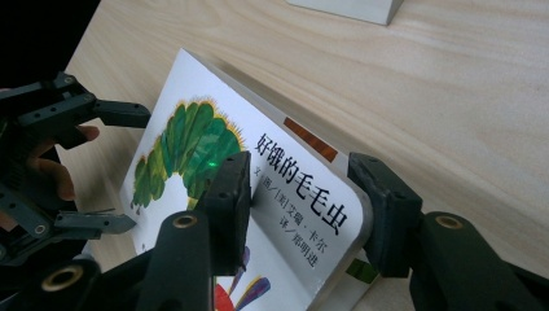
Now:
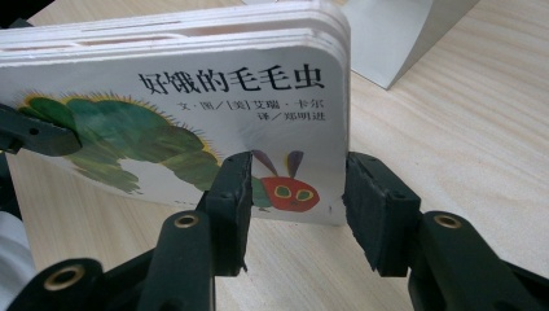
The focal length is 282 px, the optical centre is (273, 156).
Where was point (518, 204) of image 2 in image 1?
out of view
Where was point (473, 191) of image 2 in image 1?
[532, 135]
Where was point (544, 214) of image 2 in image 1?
out of view
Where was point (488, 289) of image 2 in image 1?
on the gripper
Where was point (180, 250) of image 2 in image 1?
on the gripper
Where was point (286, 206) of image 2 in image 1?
hidden
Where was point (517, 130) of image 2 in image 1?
out of view
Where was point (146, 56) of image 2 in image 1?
moved
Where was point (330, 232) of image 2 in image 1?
hidden
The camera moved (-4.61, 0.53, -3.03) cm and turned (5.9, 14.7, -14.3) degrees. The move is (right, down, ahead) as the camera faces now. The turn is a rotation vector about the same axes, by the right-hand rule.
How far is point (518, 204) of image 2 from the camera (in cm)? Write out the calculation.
In image 1: out of view, so can't triangulate
Depth by eye ~ 14.8 cm
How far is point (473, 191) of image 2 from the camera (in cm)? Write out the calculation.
In image 1: (532, 135)
Lens distortion: small
With the camera's turn undone = (532, 135) rotated by (-5.9, -14.7, 14.3) degrees = (418, 211)
Parallax in x = 418 - 473 = -55 px
Pixels from centre = 418 - 273 = 145 px
Depth = (focal length * move right - pixels from centre * move ahead) / parallax = (282 * (-4.61) - 145 * (-3.03)) / (-55) = (-1300.02 - (-439.35)) / (-55) = -860.67 / (-55) = 15.6 cm
